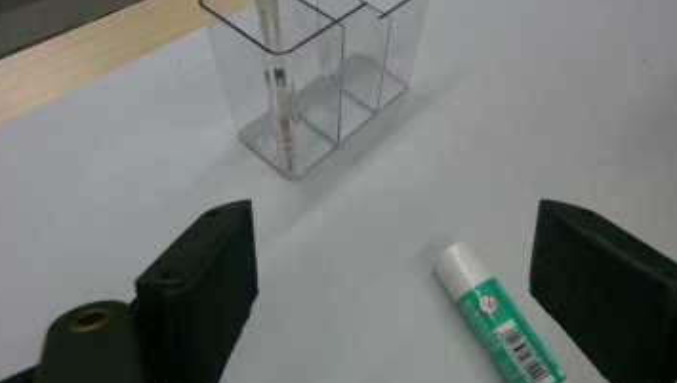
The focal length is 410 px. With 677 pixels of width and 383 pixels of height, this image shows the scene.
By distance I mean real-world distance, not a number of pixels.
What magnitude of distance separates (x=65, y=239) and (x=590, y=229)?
26.4 centimetres

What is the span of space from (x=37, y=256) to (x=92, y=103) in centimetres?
11.9

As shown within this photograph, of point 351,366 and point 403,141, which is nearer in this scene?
point 351,366

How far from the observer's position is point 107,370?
0.054 m

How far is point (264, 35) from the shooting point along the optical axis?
22.3 centimetres

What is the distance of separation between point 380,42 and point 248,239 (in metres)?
0.186

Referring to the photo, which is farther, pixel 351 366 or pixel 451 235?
pixel 451 235

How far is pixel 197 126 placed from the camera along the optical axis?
0.293m

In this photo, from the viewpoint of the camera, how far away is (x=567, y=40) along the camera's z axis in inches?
14.19

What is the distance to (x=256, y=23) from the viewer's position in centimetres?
23.2

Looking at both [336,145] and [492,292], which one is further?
[336,145]

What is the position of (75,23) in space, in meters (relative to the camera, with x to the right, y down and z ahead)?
(-0.872, -0.558, 1.411)

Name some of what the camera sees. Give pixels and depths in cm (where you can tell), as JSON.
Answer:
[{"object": "clear plastic organiser", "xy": [325, 69]}, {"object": "white pen", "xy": [269, 25], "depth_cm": 22.1}]

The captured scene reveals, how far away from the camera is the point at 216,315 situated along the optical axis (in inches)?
2.98

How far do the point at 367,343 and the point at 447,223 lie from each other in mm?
89

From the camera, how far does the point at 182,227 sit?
0.815 ft

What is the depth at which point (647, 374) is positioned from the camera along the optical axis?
0.066 metres

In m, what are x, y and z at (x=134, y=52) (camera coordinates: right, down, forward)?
(-0.176, -0.120, 0.365)
